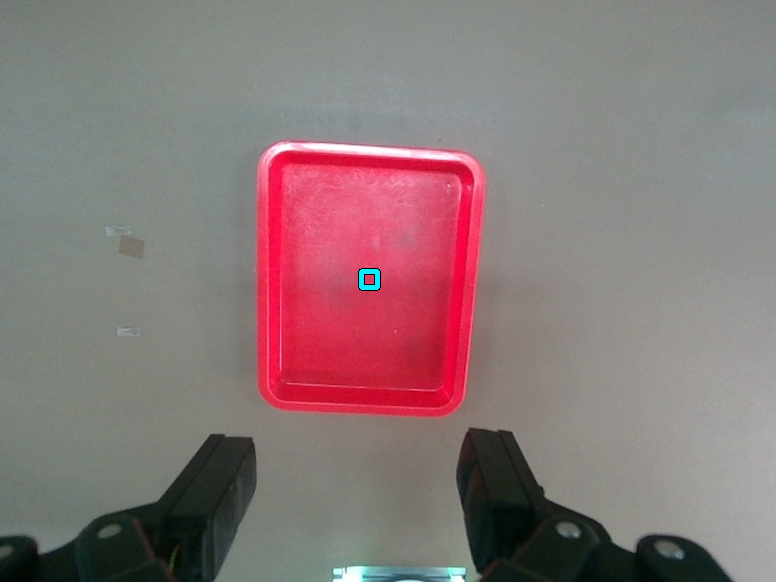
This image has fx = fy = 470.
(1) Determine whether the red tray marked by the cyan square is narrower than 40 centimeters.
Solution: yes
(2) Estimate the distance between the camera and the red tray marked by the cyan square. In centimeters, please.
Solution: approx. 59.5 centimeters
